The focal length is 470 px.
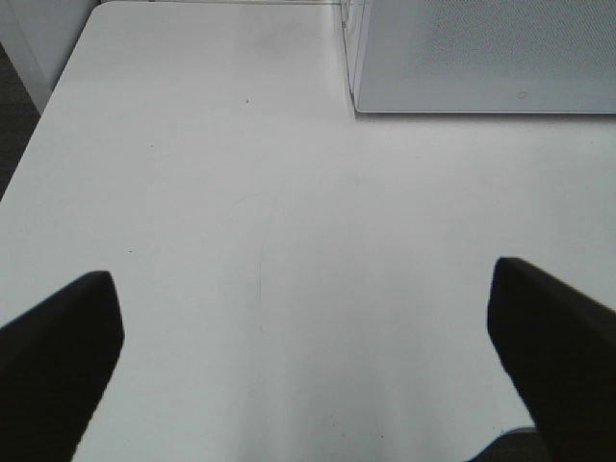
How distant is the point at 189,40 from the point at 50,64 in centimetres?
16.9

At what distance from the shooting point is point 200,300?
1.302 feet

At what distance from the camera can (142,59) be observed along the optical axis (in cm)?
60.4

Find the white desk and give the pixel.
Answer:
[222,172]

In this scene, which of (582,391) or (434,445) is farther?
(434,445)

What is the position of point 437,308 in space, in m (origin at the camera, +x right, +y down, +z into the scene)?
(0.109, 0.082, 0.398)

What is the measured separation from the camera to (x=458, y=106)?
20.77 inches

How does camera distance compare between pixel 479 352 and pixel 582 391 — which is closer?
pixel 582 391

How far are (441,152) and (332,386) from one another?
0.28m

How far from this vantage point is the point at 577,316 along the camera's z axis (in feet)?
0.29

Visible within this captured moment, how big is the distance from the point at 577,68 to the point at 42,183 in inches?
21.70

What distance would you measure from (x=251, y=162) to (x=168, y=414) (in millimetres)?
253

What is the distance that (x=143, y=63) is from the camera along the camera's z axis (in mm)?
600

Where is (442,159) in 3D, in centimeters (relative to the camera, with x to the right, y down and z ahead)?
(14.4, -5.4, 50.6)

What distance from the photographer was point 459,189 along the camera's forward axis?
0.48 m

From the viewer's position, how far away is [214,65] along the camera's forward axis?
1.969ft

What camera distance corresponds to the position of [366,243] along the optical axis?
1.431 feet

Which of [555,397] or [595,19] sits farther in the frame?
[595,19]
